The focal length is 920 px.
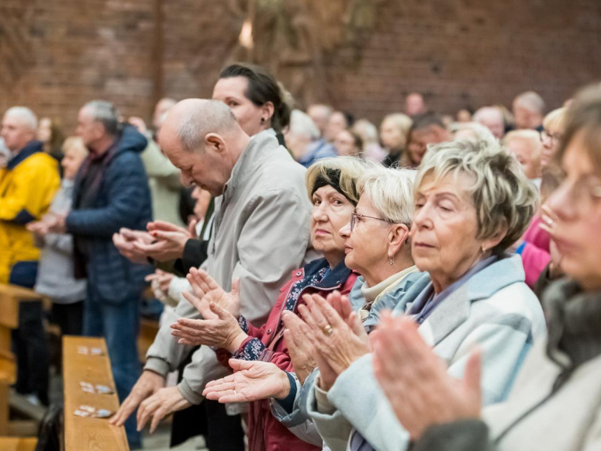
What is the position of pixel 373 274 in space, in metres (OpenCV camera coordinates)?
(0.21, 0.14, 2.66)

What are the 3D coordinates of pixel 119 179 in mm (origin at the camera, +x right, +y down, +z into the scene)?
(-1148, -289, 5779)

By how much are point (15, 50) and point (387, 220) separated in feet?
31.9

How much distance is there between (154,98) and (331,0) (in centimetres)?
288

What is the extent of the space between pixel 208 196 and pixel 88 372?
3.59ft

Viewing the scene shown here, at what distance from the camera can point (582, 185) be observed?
1298 millimetres

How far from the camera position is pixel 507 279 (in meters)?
2.05

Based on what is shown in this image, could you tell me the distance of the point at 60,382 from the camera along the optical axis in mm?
7059

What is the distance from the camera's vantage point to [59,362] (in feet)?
23.8

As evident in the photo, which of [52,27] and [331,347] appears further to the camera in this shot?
[52,27]

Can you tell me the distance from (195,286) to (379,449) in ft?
3.87

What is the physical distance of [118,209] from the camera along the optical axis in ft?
18.6

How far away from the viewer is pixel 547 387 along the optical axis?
1408 mm

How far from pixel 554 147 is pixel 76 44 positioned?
8.85m

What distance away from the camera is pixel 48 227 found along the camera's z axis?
575 cm

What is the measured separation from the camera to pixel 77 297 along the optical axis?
6.20m

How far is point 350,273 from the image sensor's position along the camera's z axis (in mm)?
2922

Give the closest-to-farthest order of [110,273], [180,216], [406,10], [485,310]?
[485,310], [110,273], [180,216], [406,10]

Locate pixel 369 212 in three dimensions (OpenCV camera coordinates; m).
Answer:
(0.20, -0.04, 2.66)

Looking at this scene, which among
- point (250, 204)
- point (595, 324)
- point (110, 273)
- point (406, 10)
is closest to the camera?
point (595, 324)

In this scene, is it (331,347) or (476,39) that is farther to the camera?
(476,39)

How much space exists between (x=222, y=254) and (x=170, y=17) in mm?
9259

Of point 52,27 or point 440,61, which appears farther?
point 440,61
